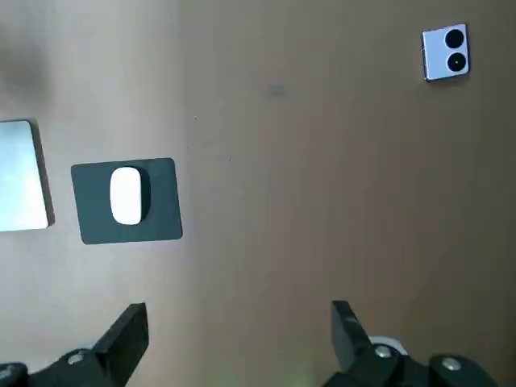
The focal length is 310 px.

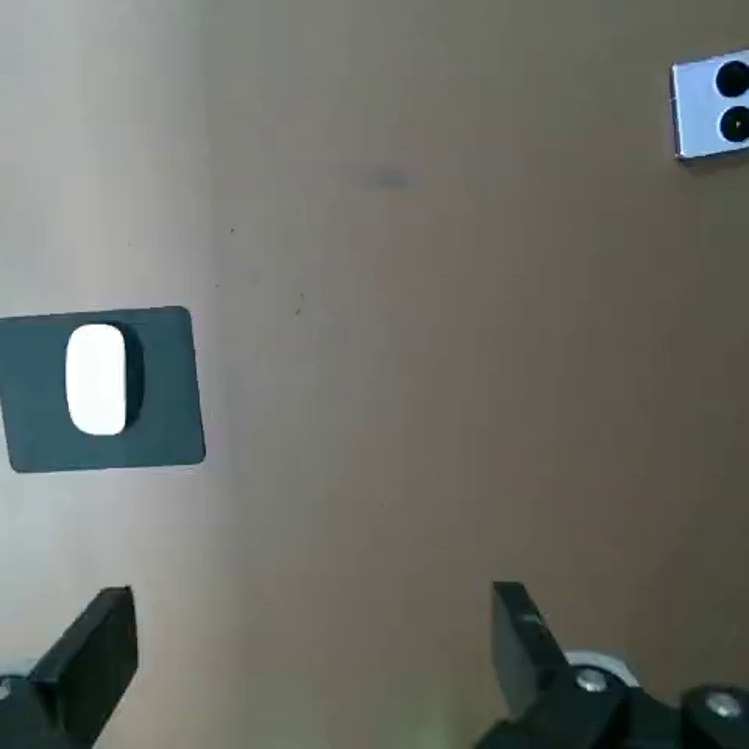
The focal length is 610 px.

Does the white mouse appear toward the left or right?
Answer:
left
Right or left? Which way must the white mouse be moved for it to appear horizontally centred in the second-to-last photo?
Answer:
right
